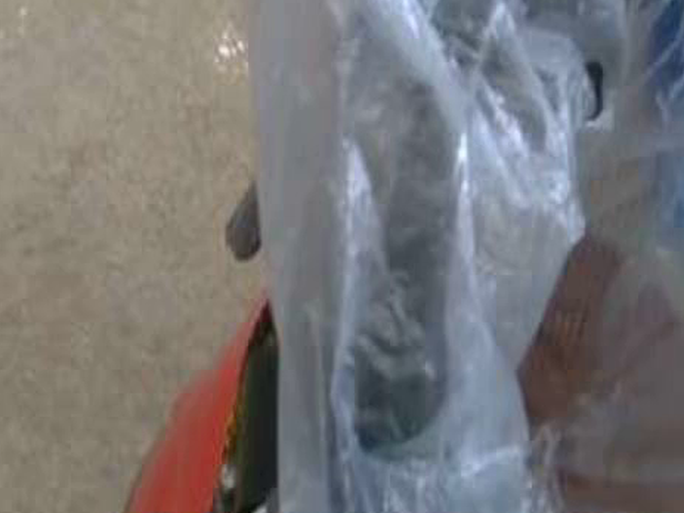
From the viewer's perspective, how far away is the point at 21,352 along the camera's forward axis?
0.429 m

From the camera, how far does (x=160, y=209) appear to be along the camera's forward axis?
0.520 metres

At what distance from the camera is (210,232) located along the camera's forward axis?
0.529 metres

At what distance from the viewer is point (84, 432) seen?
425mm

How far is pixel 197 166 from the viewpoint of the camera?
1.806 feet

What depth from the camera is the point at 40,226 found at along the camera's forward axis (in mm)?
472

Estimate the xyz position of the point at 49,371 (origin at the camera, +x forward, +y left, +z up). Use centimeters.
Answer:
(43.2, 18.1, -5.3)

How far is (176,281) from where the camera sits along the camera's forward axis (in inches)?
19.67

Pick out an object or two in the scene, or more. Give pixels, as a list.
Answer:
- liner (402,247)
- bin (203,423)

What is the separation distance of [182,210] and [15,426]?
0.173 metres

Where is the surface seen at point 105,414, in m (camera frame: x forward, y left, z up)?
(0.436, 0.147, -0.073)

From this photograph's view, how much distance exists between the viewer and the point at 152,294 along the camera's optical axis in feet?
1.598

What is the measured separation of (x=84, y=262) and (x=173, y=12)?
20.9 cm
